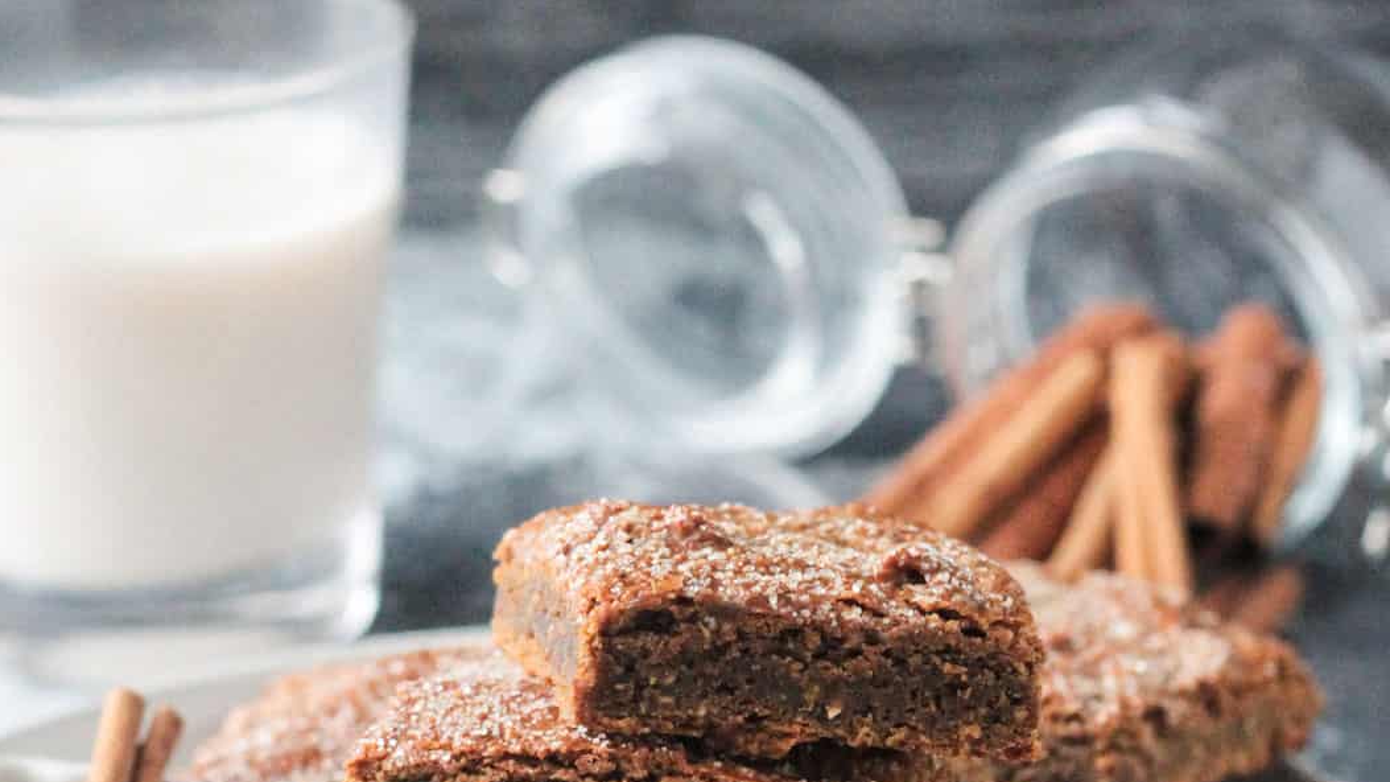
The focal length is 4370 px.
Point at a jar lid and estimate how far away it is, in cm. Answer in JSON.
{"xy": [709, 248], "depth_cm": 75.5}
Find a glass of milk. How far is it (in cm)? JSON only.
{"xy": [139, 296], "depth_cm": 64.3}
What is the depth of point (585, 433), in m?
0.760
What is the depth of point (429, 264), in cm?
86.8
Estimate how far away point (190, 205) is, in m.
0.649
